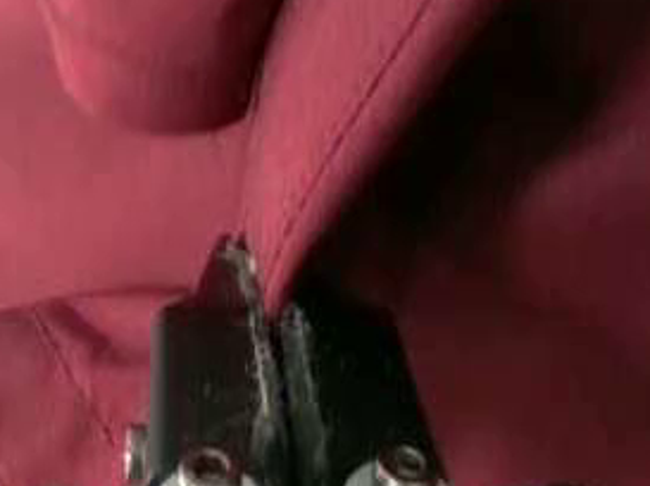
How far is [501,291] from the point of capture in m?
0.15

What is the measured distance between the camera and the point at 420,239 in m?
0.15

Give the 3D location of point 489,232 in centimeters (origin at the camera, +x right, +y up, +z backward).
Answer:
(2.9, 0.1, -14.8)

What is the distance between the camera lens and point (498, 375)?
0.15 meters

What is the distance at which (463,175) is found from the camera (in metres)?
0.15

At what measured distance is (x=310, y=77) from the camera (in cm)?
12.4

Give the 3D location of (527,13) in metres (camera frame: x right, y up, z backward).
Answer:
(0.032, 0.028, -0.135)

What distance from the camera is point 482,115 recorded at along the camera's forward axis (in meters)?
0.14

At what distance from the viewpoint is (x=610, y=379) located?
0.14 meters

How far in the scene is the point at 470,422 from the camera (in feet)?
0.49

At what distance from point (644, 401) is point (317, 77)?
0.222 ft

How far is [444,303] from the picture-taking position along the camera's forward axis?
152 mm

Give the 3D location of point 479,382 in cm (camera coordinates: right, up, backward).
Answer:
(2.8, -2.0, -15.1)

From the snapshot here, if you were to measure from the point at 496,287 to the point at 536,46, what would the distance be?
33 millimetres
